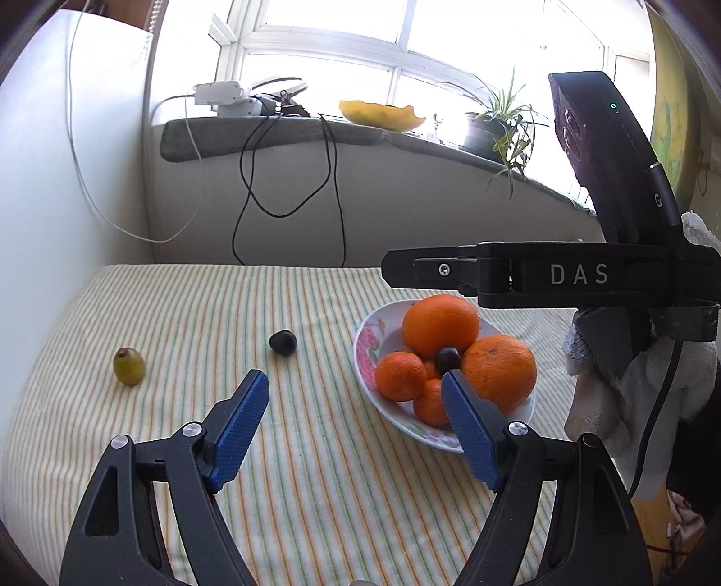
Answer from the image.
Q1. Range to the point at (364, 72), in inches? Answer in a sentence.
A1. The point at (364, 72) lies at roughly 37.3 in from the camera.

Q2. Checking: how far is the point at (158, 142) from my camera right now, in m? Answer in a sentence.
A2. The range from the camera to the point at (158, 142) is 0.357 m.

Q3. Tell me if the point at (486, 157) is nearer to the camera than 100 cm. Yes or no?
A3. yes

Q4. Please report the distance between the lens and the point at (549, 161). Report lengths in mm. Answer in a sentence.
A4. The depth of the point at (549, 161) is 1412 mm.

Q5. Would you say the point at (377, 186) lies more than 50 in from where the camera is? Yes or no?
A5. no

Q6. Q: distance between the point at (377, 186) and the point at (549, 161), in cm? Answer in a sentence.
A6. The estimated distance from the point at (549, 161) to the point at (377, 186) is 176.8 cm.

